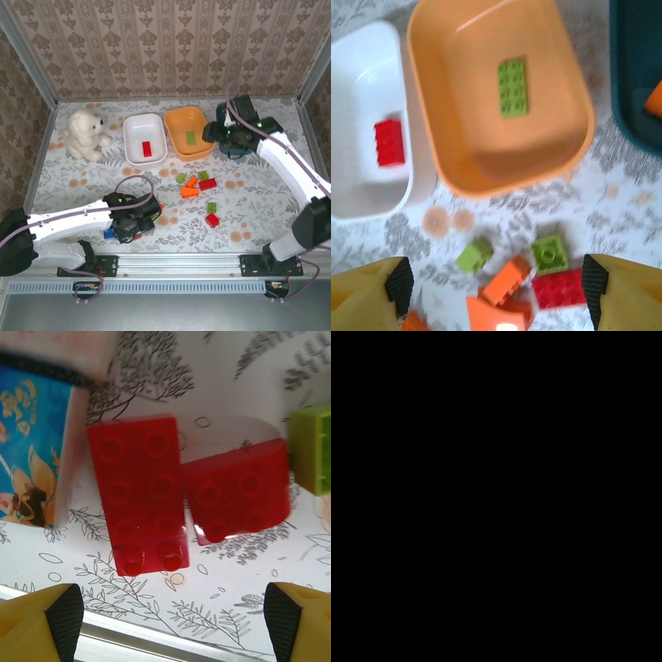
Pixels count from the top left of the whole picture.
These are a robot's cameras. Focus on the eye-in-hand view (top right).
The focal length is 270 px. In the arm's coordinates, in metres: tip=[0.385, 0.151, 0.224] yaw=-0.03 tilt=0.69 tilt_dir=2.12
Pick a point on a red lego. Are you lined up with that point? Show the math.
Red lego: at (389, 143)
Going straight down, the gripper lands at: (577, 219)
Offset right in the image ~ -0.237 m
Offset up in the image ~ 0.101 m
Image right, in the arm's axes = (cos(yaw), sin(yaw)) = (cos(-0.03), sin(-0.03)) = (1.000, -0.030)
Image up, in the arm's axes = (-sin(yaw), cos(yaw)) = (0.030, 1.000)
Move = offset right * image right + offset up * image up = -0.237 * (1.000, -0.030) + 0.101 * (0.030, 1.000) = (-0.234, 0.108) m
New position = tip + move = (0.385, 0.151) + (-0.234, 0.108) = (0.151, 0.259) m
Length of the move = sqrt((-0.234)**2 + 0.108**2) = 0.258 m
Lined up (within 0.02 m)? 0.258 >= 0.02, so no
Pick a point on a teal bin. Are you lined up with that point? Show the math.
Teal bin: at (637, 41)
Going straight down, the gripper lands at: (577, 219)
Offset right in the image ~ 0.070 m
Offset up in the image ~ 0.179 m
Image right, in the arm's axes = (cos(yaw), sin(yaw)) = (cos(-0.03), sin(-0.03)) = (1.000, -0.030)
Image up, in the arm's axes = (-sin(yaw), cos(yaw)) = (0.030, 1.000)
Move = offset right * image right + offset up * image up = 0.070 * (1.000, -0.030) + 0.179 * (0.030, 1.000) = (0.075, 0.177) m
New position = tip + move = (0.385, 0.151) + (0.075, 0.177) = (0.460, 0.328) m
Length of the move = sqrt(0.075**2 + 0.177**2) = 0.192 m
Lined up (within 0.02 m)? 0.192 >= 0.02, so no
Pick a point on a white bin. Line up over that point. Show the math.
White bin: at (347, 103)
Going straight down, the gripper lands at: (577, 219)
Offset right in the image ~ -0.322 m
Offset up in the image ~ 0.169 m
Image right, in the arm's axes = (cos(yaw), sin(yaw)) = (cos(-0.03), sin(-0.03)) = (1.000, -0.030)
Image up, in the arm's axes = (-sin(yaw), cos(yaw)) = (0.030, 1.000)
Move = offset right * image right + offset up * image up = -0.322 * (1.000, -0.030) + 0.169 * (0.030, 1.000) = (-0.317, 0.179) m
New position = tip + move = (0.385, 0.151) + (-0.317, 0.179) = (0.068, 0.330) m
Length of the move = sqrt((-0.317)**2 + 0.179**2) = 0.364 m
Already lined up (within 0.02 m)? 0.364 >= 0.02, so no
